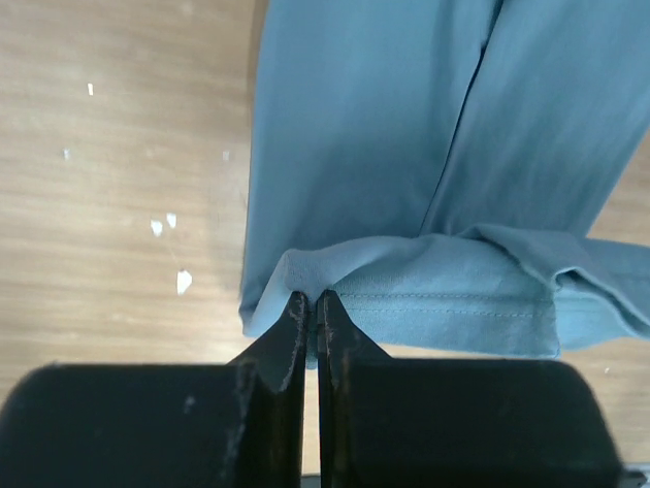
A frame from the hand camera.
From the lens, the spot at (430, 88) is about 22.1 centimetres away.
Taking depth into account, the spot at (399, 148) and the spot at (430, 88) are 3.6 centimetres apart.
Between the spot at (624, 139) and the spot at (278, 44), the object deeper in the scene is the spot at (624, 139).
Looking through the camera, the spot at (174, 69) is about 19.9 centimetres away.
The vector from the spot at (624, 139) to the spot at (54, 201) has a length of 34.7 centimetres.
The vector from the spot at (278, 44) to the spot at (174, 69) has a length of 5.2 centimetres.
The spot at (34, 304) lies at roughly 25.1 centimetres from the camera.
